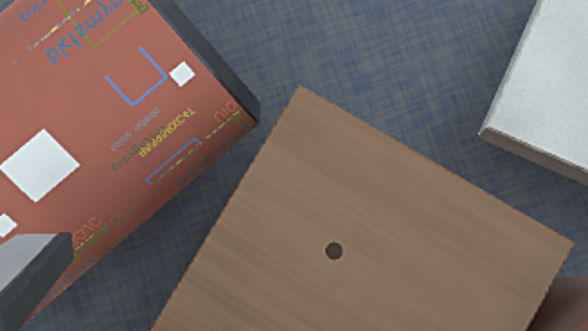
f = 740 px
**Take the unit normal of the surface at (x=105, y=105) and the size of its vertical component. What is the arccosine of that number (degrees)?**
24°.

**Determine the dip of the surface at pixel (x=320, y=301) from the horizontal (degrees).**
0°.

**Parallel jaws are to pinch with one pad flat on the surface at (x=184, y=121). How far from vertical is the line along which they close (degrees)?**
52°.

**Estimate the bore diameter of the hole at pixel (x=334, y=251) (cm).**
0.4cm.

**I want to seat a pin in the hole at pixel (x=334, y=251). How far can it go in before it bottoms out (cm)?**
0.4cm.

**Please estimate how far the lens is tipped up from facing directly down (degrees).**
9°.

